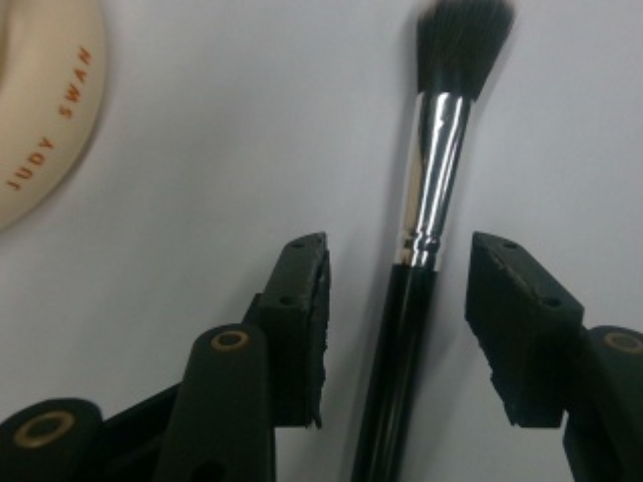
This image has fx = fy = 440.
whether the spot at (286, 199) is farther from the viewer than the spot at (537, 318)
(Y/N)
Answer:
Y
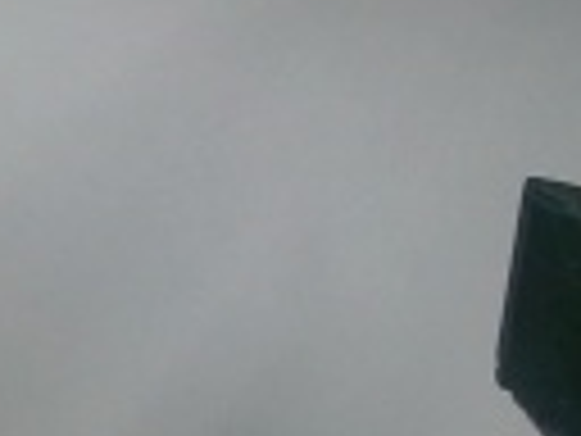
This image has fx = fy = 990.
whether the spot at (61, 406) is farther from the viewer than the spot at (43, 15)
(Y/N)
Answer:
N
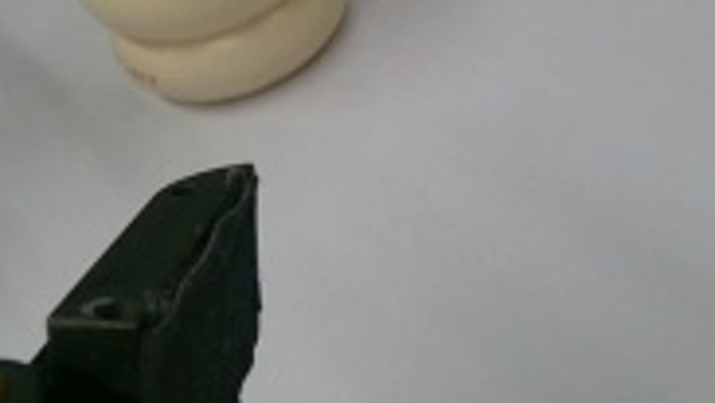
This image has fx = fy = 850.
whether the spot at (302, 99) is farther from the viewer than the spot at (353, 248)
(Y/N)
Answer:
Y
